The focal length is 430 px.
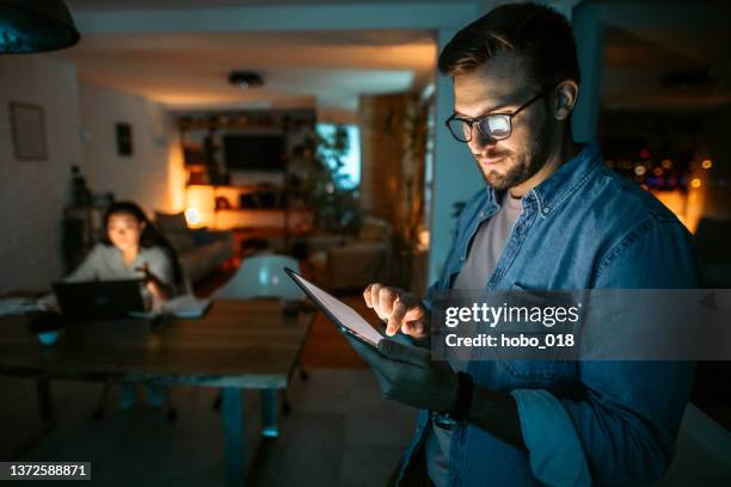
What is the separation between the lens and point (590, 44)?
86.7 inches

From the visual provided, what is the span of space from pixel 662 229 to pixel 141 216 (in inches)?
95.7

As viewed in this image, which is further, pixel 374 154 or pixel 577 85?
pixel 374 154

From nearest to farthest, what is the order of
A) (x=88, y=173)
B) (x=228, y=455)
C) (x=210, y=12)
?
(x=228, y=455) < (x=210, y=12) < (x=88, y=173)

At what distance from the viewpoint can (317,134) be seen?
6.80 m

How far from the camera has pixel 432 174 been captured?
334cm

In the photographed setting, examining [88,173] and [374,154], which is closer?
[88,173]

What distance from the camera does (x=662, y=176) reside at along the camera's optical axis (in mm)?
4387

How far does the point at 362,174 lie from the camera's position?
7.00 meters

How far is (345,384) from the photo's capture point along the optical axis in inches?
113

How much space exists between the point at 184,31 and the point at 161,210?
15.6 ft

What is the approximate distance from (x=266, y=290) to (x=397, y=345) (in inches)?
91.3

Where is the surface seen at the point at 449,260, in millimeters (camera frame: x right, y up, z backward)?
(212, -44, -1089)

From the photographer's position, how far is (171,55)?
4.16 m

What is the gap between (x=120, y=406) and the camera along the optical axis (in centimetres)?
254

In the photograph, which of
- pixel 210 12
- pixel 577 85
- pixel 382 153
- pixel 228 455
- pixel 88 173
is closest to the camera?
pixel 577 85

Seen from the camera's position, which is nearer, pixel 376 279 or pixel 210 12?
pixel 210 12

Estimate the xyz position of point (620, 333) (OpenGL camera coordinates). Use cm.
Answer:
(35, -13, -60)

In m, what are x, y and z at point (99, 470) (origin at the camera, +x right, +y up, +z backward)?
(-1.23, -1.05, -2.00)

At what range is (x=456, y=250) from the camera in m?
1.08

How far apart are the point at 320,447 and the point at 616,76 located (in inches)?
185

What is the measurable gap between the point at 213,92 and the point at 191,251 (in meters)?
2.63

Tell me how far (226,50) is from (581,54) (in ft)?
10.2
